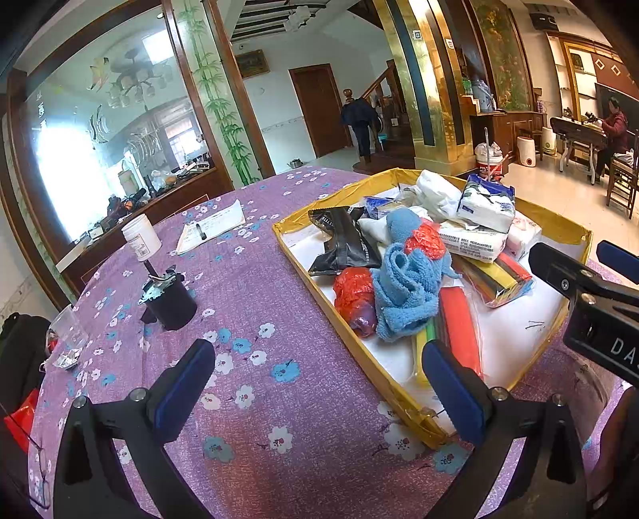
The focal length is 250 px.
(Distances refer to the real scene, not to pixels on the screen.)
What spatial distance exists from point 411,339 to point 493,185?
0.17 meters

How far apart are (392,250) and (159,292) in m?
0.26

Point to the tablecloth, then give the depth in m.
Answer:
(247, 287), 0.301 m

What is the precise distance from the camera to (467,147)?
70.10 inches

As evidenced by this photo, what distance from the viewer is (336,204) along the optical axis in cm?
35.7

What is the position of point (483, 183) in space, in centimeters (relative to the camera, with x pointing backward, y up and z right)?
(-19.4, 8.5, 16.4)

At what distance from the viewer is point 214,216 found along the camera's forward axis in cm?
60.8

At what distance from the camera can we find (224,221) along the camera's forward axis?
1.794 feet

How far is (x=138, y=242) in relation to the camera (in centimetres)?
51.8

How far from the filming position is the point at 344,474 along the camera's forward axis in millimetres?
105

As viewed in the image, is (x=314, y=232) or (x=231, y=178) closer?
(x=314, y=232)

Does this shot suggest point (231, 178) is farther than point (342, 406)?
Yes

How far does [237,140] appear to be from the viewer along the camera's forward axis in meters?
1.27

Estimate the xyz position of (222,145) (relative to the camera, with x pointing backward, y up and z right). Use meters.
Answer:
(-1.240, 0.728, -0.570)

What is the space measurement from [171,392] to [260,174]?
1.54 m

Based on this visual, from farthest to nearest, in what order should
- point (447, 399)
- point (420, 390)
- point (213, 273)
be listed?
1. point (213, 273)
2. point (420, 390)
3. point (447, 399)

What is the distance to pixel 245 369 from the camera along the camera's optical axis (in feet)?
0.64

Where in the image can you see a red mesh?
[425, 241]

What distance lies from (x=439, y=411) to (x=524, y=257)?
6.98 inches
